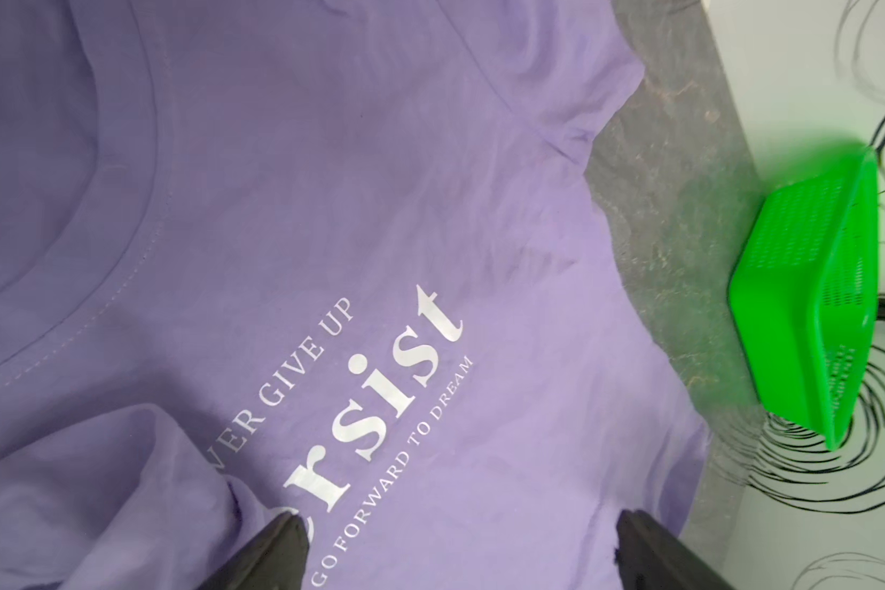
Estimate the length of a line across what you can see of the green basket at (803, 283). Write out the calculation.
Physical span: about 33.6 cm
Edge pixels: (803, 180), (803, 426)
Span in pixels = 426 - 180 = 246 px
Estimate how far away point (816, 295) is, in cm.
38.1
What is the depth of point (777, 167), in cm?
51.3
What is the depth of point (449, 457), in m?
0.24
